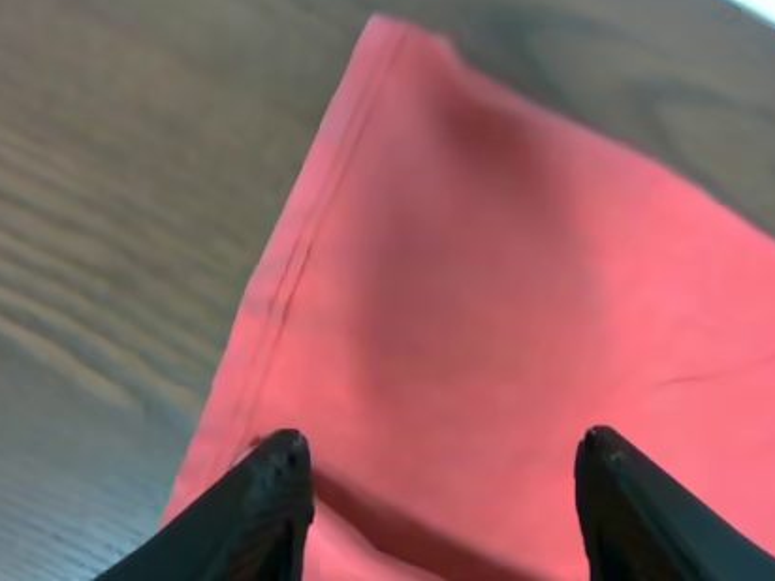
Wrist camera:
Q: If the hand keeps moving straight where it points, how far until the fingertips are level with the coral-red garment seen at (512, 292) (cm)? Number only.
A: 18
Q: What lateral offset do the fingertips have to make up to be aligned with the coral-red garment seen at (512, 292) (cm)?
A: right: 3
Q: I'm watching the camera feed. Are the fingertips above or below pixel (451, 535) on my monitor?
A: above
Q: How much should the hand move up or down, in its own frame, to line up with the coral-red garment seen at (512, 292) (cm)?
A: down: 8
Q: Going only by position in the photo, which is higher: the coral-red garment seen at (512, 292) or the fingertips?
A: the coral-red garment seen at (512, 292)
